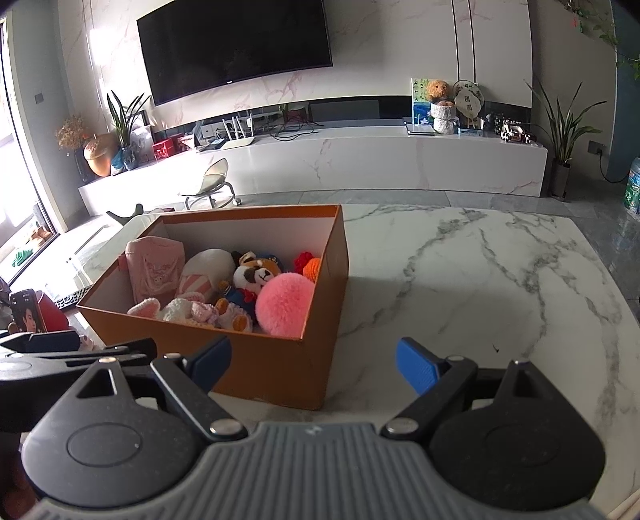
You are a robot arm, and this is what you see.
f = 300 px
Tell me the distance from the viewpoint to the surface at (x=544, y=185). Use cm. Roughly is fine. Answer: 137 cm
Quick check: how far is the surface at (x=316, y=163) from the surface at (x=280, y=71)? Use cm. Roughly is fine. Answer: 58 cm
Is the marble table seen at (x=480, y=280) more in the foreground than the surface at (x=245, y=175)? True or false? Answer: true
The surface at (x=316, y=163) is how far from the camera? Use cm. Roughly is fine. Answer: 157 cm
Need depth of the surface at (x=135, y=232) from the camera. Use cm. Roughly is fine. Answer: 69 cm
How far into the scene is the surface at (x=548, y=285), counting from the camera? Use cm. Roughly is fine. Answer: 36 cm
